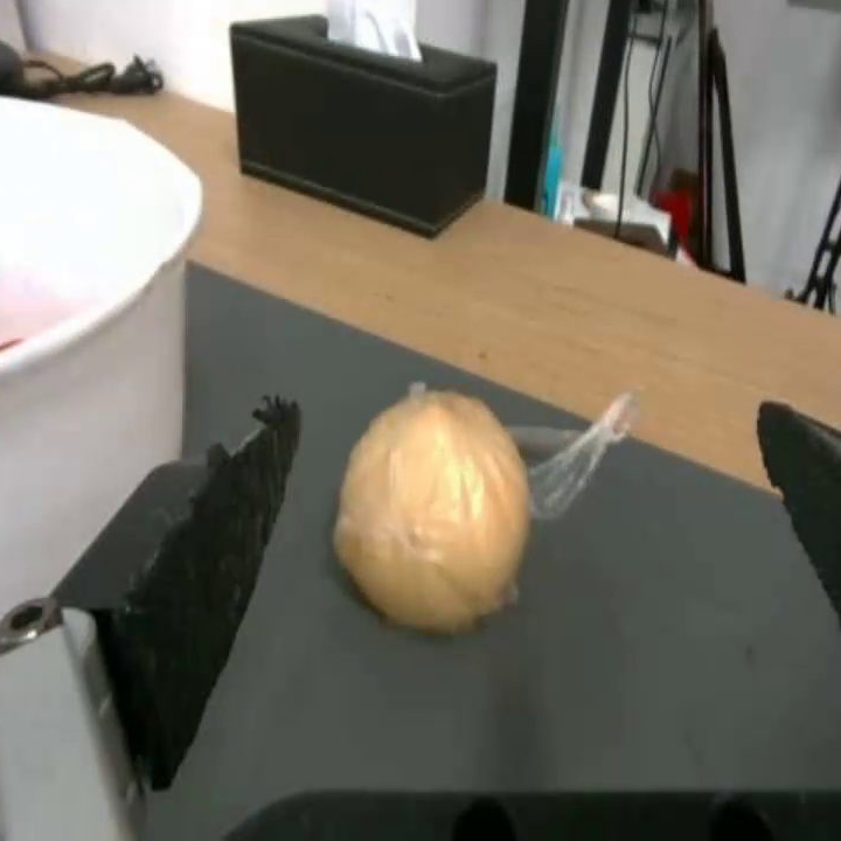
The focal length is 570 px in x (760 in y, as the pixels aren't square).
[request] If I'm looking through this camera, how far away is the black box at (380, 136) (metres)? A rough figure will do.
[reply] Estimated at 0.47 m.
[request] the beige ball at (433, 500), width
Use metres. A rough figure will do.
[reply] Roughly 0.07 m.
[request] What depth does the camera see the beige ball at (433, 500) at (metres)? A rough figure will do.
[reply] I'd estimate 0.20 m.
